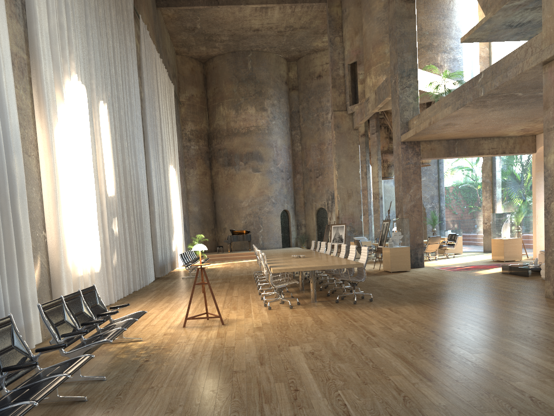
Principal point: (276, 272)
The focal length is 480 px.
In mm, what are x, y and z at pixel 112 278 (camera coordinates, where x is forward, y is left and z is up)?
(10242, 3537, -136)

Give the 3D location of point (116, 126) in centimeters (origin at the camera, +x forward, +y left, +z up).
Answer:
(1134, 383, 348)

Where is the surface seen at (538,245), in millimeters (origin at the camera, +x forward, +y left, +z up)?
(15012, -8259, 860)

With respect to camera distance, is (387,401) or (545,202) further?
(545,202)

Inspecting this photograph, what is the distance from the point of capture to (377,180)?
20.5 metres

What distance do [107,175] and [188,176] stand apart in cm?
1737

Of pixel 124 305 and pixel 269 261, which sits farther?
pixel 269 261

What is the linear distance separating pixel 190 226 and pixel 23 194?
70.3ft

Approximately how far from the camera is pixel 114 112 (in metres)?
11.3

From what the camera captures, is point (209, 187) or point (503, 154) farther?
point (209, 187)

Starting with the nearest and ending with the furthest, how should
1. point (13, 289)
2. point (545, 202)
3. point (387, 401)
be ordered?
point (387, 401) < point (13, 289) < point (545, 202)

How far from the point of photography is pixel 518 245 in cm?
1491

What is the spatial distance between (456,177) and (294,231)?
28753mm

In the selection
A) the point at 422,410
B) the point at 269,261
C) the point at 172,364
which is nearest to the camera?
the point at 422,410

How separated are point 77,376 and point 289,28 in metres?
23.6

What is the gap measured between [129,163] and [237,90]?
1627 cm

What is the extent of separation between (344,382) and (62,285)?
5.12 m

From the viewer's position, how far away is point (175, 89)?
25.3m

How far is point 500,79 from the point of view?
8.81 meters

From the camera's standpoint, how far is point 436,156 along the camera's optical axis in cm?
1448

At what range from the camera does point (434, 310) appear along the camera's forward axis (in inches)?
299

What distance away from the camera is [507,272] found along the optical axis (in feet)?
38.6

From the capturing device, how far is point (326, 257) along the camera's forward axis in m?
10.5
